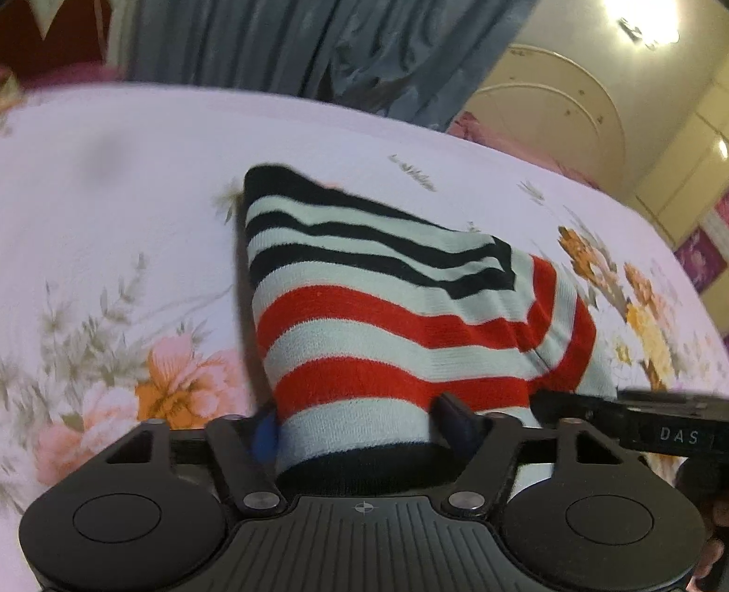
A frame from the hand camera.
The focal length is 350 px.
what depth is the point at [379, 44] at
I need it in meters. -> 1.076 m
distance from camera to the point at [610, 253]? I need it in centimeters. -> 43.0 cm
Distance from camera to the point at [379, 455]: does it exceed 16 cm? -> Nope
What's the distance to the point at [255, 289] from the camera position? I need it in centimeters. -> 16.6 cm
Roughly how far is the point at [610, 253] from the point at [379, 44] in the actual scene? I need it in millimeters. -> 1147 mm
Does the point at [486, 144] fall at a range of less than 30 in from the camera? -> Nope
